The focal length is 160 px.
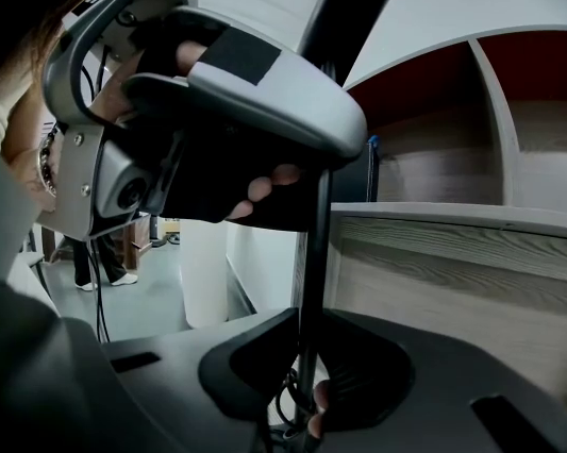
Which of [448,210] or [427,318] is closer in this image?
[448,210]

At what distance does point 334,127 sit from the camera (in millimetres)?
73

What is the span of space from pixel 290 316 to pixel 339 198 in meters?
0.233

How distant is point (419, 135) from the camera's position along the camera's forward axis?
0.702 feet

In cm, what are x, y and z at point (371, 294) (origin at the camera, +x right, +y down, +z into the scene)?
(18.6, 14.6, 29.6)

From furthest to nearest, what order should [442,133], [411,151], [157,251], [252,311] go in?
[157,251] > [252,311] > [411,151] > [442,133]

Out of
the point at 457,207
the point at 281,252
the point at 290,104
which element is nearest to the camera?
the point at 290,104

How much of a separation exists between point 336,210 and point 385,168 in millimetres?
170

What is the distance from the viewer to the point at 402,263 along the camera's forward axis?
0.243 metres

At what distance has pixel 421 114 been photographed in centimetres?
20.1

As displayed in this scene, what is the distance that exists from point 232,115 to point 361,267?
0.354 m

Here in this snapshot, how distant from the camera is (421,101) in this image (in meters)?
0.173

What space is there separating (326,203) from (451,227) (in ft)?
0.769

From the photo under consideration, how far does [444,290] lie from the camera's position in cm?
17.1

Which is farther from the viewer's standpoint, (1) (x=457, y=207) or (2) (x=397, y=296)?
(2) (x=397, y=296)

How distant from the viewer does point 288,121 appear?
69mm

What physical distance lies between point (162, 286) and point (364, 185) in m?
1.849

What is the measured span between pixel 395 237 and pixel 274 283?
660mm

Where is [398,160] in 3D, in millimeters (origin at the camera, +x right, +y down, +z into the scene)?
(221, -135, 256)

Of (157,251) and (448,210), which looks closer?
(448,210)

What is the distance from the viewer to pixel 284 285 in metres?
0.700

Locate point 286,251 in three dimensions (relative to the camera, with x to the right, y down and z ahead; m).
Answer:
(0.013, 0.108, 0.695)

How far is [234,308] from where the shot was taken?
3.914 ft
